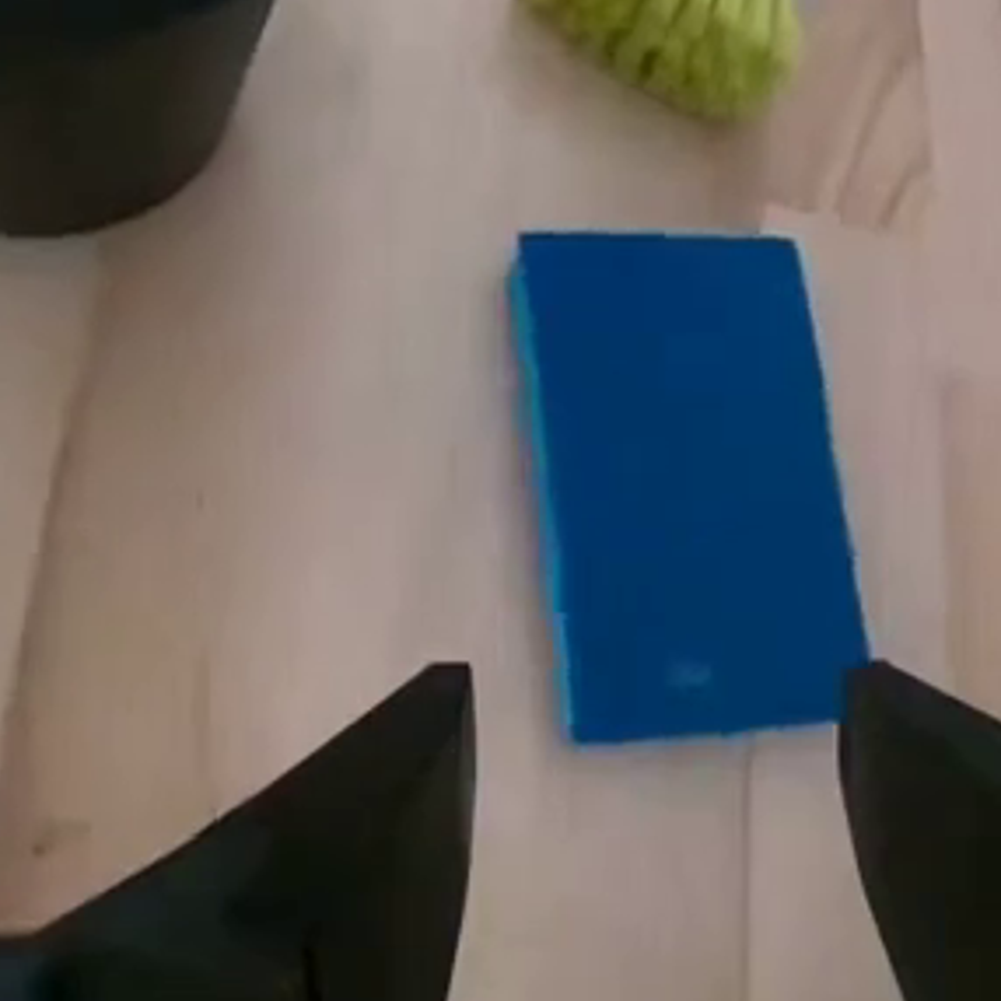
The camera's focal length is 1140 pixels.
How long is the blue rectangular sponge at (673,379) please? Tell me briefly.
Maybe 104 mm.
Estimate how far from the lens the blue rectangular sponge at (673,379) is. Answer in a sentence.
I'd estimate 233 mm.
